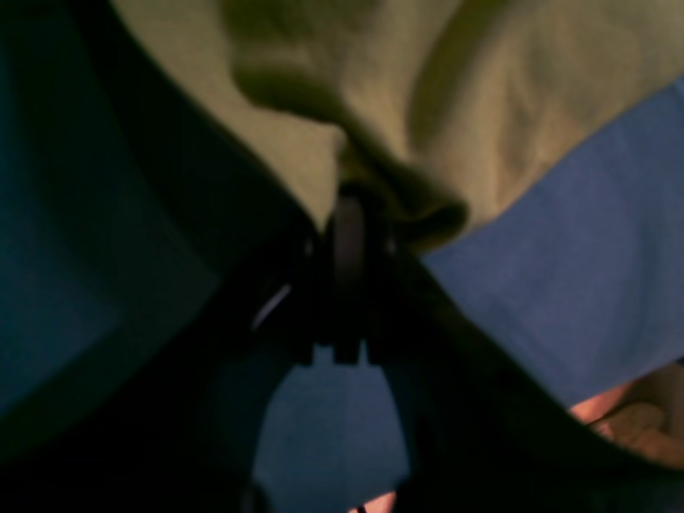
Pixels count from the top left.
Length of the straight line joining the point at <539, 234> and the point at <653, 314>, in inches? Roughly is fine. approx 3 inches
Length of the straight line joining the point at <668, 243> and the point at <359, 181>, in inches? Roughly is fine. approx 5 inches
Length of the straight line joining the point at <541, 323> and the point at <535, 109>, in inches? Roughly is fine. approx 3 inches
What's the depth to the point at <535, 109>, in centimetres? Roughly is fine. Roughly 12 centimetres.
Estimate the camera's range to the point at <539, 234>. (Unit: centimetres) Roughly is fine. Approximately 14 centimetres.
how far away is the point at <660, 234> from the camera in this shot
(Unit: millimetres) Close to 149 millimetres.
